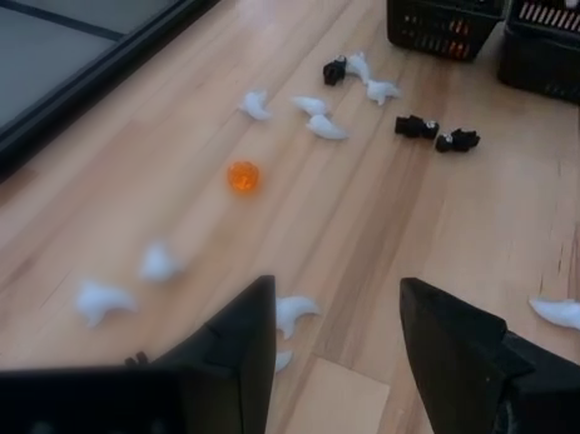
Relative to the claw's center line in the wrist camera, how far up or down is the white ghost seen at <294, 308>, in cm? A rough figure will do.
In the tool frame, the up-or-down offset from the tool line to the white ghost seen at <294, 308> is 7 centimetres down.
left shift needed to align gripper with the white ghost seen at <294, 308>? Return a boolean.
True
